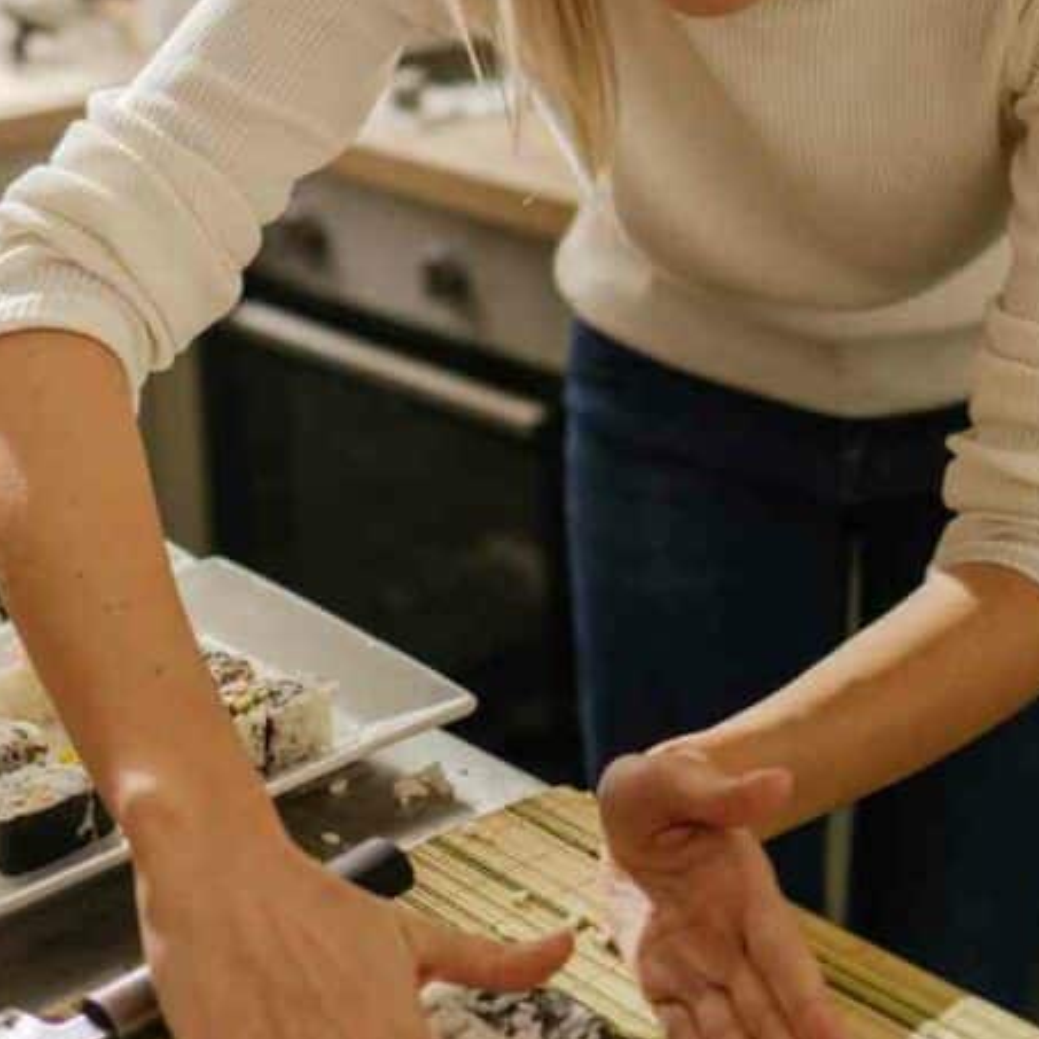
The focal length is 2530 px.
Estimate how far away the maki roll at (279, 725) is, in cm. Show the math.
Edges: (266, 675), (297, 767)
True size ≈ 4.8 cm
Size in the image = √((297 − 266)² + (767 − 675)²) = 97 px
Distance from the camera = focal length × true size ÷ size in the image = 2530 × 4.8 ÷ 97 = 125.2 cm
